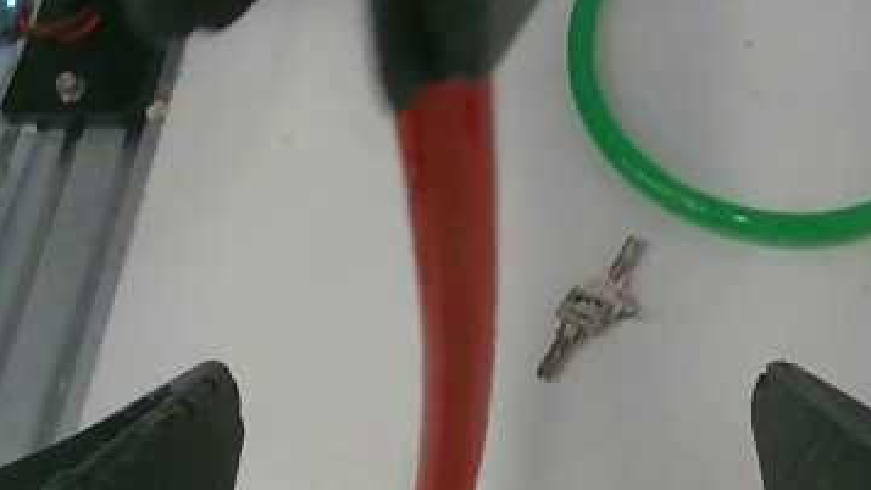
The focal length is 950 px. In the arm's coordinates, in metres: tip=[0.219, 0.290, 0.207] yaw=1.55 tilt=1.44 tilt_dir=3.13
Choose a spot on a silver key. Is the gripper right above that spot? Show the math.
Silver key: at (606, 301)
Spot straight below the gripper: (499, 384)
Error right in the image: about 0.027 m
Error up in the image: about 0.123 m
Image right, in the arm's axes = (cos(yaw), sin(yaw)) = (cos(1.55), sin(1.55)) = (0.021, 1.000)
Image up, in the arm's axes = (-sin(yaw), cos(yaw)) = (-1.000, 0.021)
Move = error right * image right + error up * image up = 0.027 * (0.021, 1.000) + 0.123 * (-1.000, 0.021) = (-0.122, 0.030) m
Target = tip + move = (0.219, 0.290) + (-0.122, 0.030) = (0.097, 0.320) m
Length of the move = sqrt((-0.122)^2 + 0.030^2) = 0.126 m
Lined up (within 0.02 m)? 0.126 >= 0.02, so no
